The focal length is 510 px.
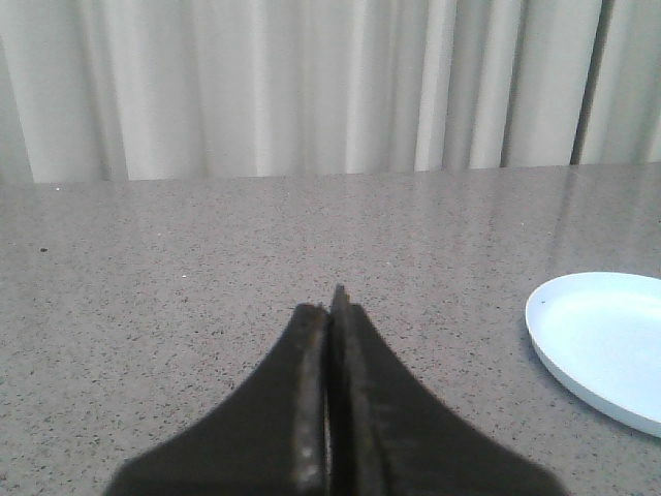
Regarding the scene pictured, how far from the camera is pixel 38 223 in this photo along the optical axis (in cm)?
59.6

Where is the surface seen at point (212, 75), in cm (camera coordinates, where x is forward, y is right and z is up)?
(70.4, -16.5, 20.6)

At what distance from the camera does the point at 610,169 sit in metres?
0.775

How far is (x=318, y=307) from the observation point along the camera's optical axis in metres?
0.116

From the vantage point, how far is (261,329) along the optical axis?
41.0 centimetres

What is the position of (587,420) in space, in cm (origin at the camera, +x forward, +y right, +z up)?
(32.5, 16.3, -12.4)

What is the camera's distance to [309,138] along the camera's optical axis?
757mm

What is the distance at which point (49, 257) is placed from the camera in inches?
20.47

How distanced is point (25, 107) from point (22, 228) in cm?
19.0

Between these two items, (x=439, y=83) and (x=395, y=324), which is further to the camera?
(x=439, y=83)

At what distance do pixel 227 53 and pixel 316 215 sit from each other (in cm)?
26.2

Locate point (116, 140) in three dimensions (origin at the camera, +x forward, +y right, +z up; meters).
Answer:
(0.724, -0.306, 0.121)

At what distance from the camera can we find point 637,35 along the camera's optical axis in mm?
738

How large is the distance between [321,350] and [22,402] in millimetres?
327

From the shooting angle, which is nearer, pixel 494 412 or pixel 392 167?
pixel 494 412

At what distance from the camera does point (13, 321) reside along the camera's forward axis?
420mm

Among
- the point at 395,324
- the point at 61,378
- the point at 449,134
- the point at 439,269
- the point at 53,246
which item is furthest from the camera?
the point at 449,134

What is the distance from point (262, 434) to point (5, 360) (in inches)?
15.43

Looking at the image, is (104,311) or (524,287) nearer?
(104,311)

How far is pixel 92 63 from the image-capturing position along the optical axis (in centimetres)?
68.3

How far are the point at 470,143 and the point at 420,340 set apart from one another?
473 millimetres

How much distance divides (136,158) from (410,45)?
1.373 feet

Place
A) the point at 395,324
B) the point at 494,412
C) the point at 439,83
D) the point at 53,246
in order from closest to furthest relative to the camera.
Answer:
the point at 494,412, the point at 395,324, the point at 53,246, the point at 439,83
